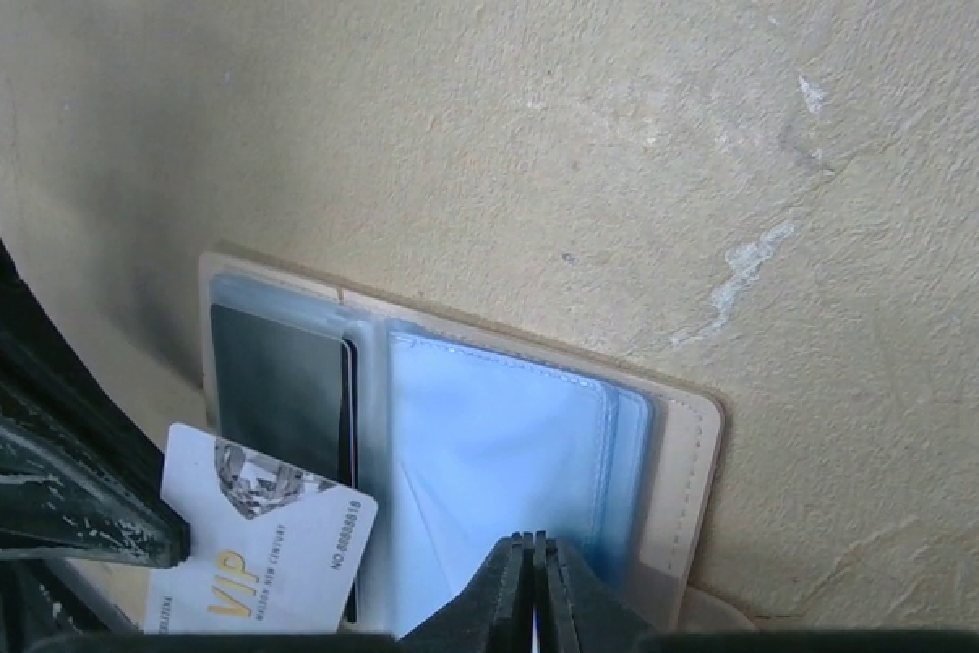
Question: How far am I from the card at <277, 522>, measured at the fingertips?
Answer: 3 in.

